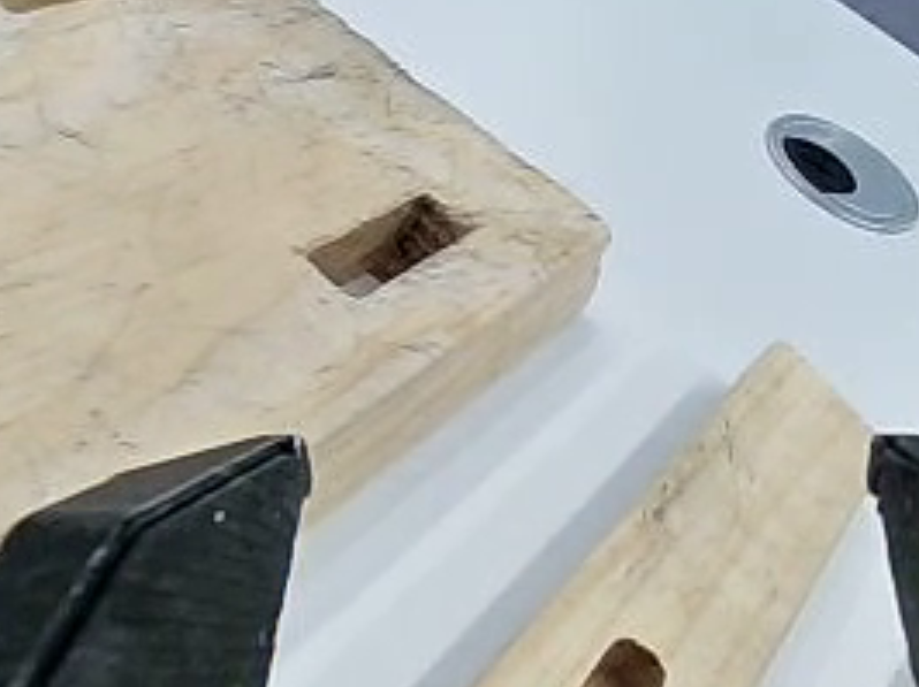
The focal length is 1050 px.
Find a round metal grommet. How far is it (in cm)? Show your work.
Location: (823, 157)
Edges: (767, 128), (918, 218)
Span in pixels = √((918 - 767)² + (218 - 128)²) = 176 px
Actual span ≈ 5.7 cm
Depth = focal length × actual span / span in pixels = 1050 × 5.7 / 176 = 34.0 cm
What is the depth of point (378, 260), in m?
0.210
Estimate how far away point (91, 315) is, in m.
0.158
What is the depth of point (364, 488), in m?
0.190
